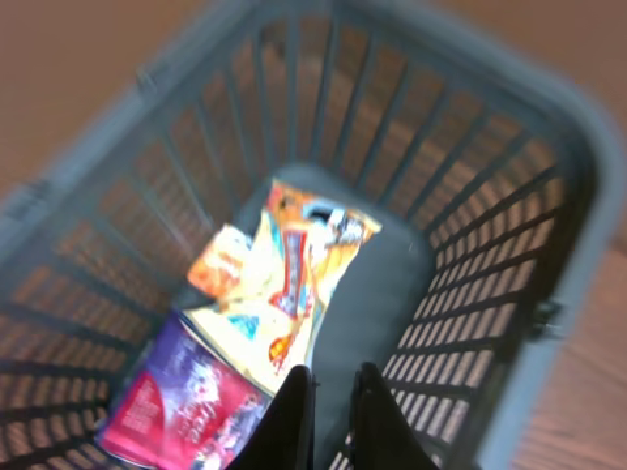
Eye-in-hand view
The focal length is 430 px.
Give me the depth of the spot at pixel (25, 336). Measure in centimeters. 29.0 cm.
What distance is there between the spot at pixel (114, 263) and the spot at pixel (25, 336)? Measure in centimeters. 7.7 cm.
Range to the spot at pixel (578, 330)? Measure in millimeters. 531 mm.
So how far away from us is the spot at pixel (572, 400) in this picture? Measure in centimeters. 50.1 cm.
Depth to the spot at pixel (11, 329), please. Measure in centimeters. 27.5 cm.
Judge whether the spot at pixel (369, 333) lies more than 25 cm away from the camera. Yes.
